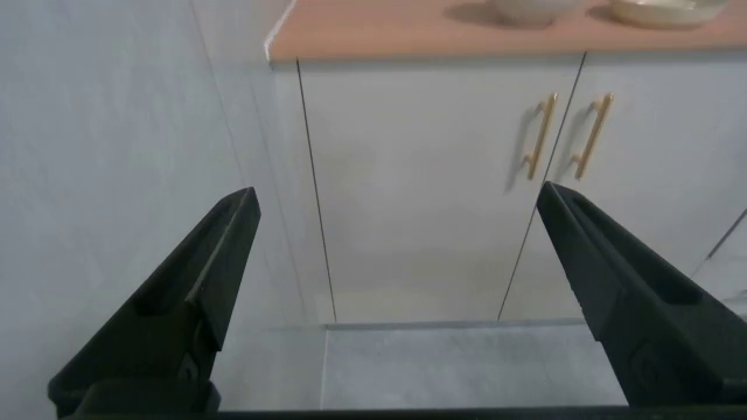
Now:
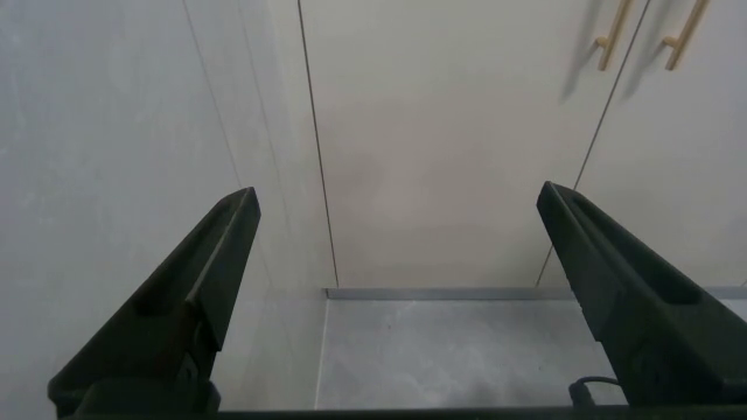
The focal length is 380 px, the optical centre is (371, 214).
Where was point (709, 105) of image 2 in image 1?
[613, 195]
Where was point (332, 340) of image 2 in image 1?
[331, 365]
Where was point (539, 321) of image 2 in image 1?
[503, 345]
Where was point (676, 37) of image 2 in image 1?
[580, 156]
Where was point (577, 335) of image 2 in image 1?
[533, 357]
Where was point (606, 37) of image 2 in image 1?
[531, 156]
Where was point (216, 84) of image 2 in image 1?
[262, 242]
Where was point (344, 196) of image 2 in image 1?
[341, 260]
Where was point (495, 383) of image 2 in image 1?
[465, 399]
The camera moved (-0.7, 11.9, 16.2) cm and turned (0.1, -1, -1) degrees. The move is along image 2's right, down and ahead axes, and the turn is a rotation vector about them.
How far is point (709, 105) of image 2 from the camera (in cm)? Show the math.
Same point in image 1: (613, 195)
Lens distortion: small
Without the rotation = (613, 195) rotated by (-0.1, 1, 1) degrees = (623, 200)
Disparity in y = 200 − 105 = 95 px
Pixels from centre = 200 − 214 = -14 px
Depth = (focal length × move down − pixels from centre × move ahead) ÷ disparity = (380 × 11.9 − (-14) × 16.2) ÷ 95 = (4522 − (-226.8)) ÷ 95 = 4748.8 ÷ 95 = 50.0 cm
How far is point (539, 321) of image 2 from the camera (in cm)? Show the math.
Same point in image 1: (503, 345)
Lens distortion: small
Without the rotation = (503, 345) rotated by (-0.1, 1, 1) degrees = (508, 349)
Disparity in x = 508 − 539 = -31 px
Pixels from centre = 508 − 371 = 137 px
Depth = (focal length × move right − pixels from centre × move ahead) ÷ disparity = (380 × (-0.7) − 137 × 16.2) ÷ (-31) = (-266 − 2219.4) ÷ (-31) = -2485.4 ÷ (-31) = 80.2 cm
